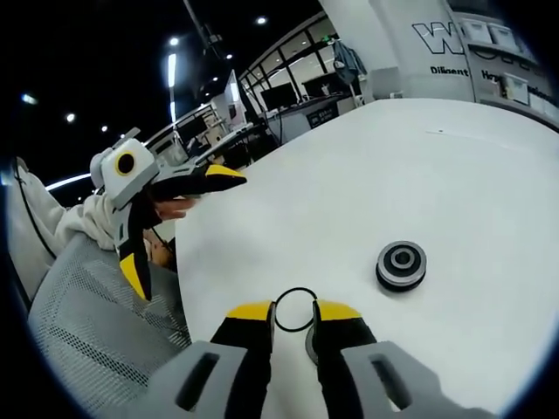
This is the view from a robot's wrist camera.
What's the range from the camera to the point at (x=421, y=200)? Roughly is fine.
18 centimetres

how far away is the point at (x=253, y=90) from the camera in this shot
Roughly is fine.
443 centimetres

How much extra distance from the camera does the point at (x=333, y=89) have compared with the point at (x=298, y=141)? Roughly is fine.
150 centimetres

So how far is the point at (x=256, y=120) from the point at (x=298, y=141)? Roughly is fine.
25 centimetres

